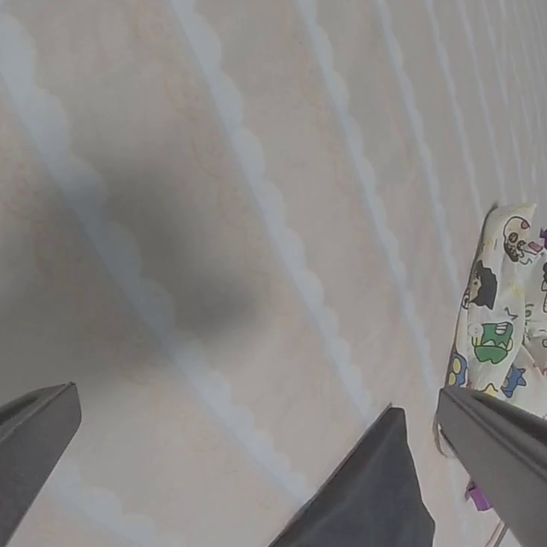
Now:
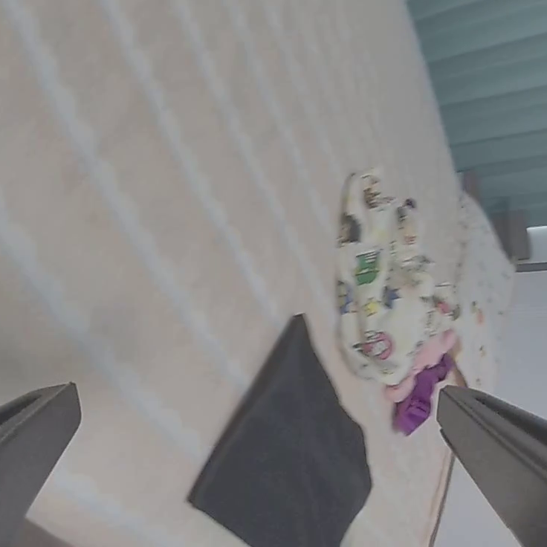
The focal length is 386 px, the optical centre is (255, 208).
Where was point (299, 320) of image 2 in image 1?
[395, 415]
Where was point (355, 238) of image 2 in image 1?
[486, 299]
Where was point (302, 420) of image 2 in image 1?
[369, 532]
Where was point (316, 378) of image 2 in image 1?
[399, 482]
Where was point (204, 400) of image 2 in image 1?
[246, 529]
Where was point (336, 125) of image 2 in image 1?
[484, 140]
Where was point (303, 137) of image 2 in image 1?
[445, 160]
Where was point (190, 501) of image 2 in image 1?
out of view
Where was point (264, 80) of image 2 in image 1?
[404, 76]
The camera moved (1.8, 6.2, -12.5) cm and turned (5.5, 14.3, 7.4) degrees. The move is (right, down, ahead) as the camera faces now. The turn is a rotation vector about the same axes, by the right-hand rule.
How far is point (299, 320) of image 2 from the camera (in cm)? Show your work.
Match in image 1: (395, 415)
Lens distortion: too large to triangulate
Depth by eye ~ 40.3 cm
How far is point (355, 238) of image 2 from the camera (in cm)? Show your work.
Match in image 1: (486, 299)
Lens distortion: too large to triangulate
Depth by eye ~ 50.9 cm
